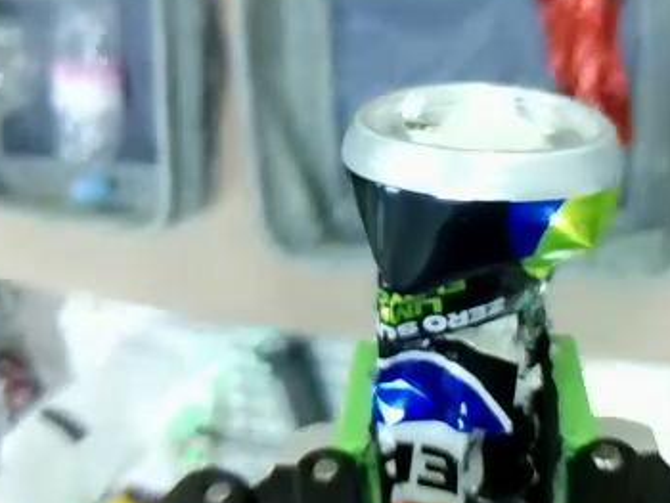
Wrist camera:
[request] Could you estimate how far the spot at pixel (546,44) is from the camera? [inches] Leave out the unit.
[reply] 17.3
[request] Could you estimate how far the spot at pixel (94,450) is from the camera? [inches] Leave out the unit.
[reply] 26.9
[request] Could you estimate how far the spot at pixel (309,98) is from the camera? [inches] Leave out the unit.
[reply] 19.6
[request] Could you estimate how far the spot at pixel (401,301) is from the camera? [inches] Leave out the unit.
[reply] 4.7
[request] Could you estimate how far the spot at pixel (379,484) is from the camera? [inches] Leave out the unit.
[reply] 4.7
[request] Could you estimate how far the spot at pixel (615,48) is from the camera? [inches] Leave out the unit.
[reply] 15.6
